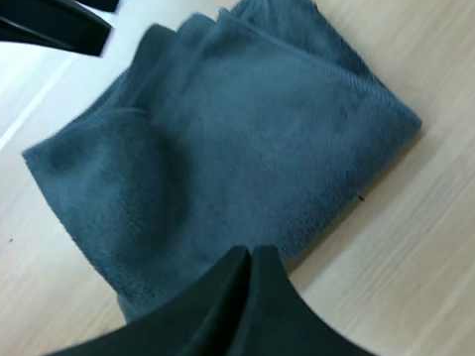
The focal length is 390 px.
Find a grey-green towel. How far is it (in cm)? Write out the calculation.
Pixel: (246, 125)
Edge pixels: (91, 262), (339, 36)
Apparent size = √((339 − 91)² + (262 − 36)²) = 336 px
Real size ≈ 19.5 cm
Distance from the camera = focal length × real size / apparent size = 390 × 19.5 / 336 = 22.6 cm
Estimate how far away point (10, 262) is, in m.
0.32
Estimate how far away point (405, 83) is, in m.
0.23
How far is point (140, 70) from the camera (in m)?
0.28
